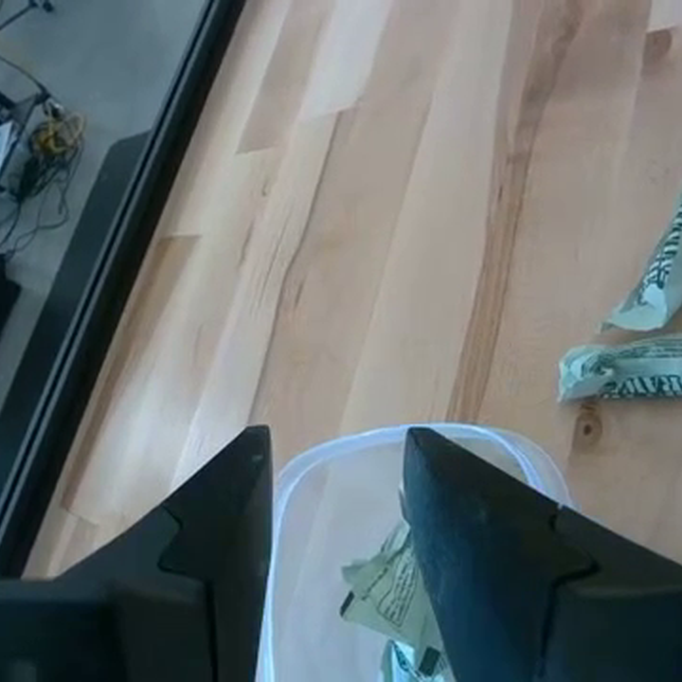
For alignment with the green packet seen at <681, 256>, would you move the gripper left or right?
right
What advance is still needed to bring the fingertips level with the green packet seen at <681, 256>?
3.1 inches
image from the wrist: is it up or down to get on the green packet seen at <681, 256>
up
